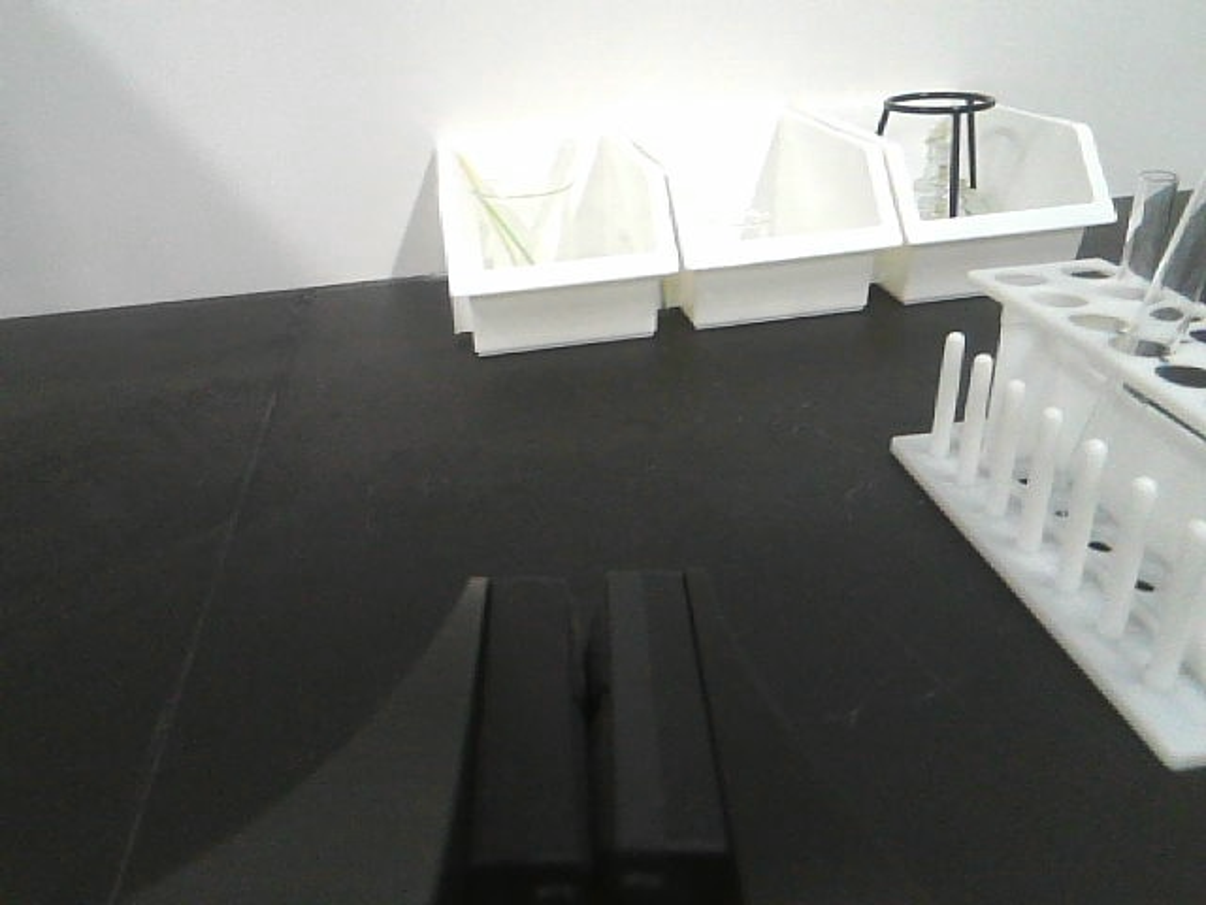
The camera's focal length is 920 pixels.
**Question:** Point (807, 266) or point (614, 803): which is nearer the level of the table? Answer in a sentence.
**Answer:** Point (807, 266) is lower.

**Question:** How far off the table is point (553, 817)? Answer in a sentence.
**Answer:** It's 194 mm up.

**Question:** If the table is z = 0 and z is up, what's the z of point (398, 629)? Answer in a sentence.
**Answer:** Its height is 0 mm.

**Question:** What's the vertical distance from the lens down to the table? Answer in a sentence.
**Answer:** It's 259 mm up.

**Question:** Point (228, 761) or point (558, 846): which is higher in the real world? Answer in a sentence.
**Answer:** It's point (558, 846).

